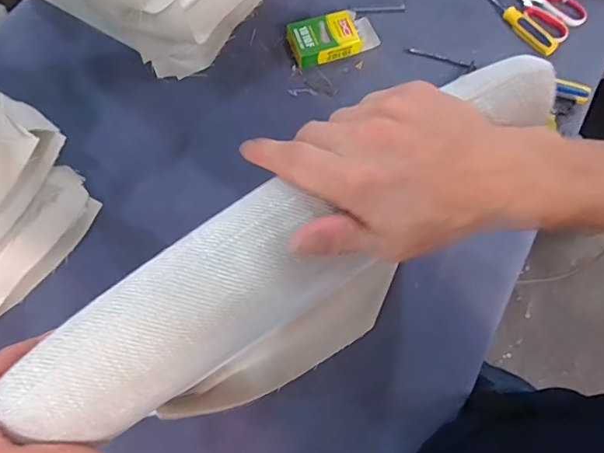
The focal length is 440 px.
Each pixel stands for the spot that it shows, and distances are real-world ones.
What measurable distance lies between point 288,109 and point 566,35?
53.0 cm

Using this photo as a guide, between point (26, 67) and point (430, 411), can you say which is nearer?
point (430, 411)

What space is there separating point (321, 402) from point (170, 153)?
0.46m

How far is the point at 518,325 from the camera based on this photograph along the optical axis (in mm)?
1370

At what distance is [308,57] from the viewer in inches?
30.35

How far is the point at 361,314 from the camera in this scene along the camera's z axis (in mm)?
596

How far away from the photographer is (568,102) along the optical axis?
73.9 centimetres

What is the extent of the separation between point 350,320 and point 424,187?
0.39 meters

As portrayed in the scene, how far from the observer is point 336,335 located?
58.4 centimetres

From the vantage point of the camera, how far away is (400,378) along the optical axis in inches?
22.92

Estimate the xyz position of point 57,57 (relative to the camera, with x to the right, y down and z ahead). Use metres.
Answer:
(-0.435, -0.300, 0.772)

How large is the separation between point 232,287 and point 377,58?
2.182 feet

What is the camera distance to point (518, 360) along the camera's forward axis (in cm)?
130.1

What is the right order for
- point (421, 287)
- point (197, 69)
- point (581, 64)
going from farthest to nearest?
point (581, 64)
point (197, 69)
point (421, 287)

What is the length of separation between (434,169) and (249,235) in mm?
103

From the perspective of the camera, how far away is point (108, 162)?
725 millimetres

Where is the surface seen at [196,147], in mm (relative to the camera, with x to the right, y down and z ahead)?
(-179, -134, 741)

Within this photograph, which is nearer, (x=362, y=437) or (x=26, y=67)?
(x=362, y=437)

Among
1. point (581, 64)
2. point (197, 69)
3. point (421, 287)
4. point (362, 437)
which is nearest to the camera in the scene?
point (362, 437)

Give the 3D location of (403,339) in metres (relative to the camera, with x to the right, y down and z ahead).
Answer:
(0.138, 0.154, 0.603)

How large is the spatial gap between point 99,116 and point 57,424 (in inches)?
25.21

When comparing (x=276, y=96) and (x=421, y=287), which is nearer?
(x=421, y=287)

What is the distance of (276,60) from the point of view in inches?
30.70
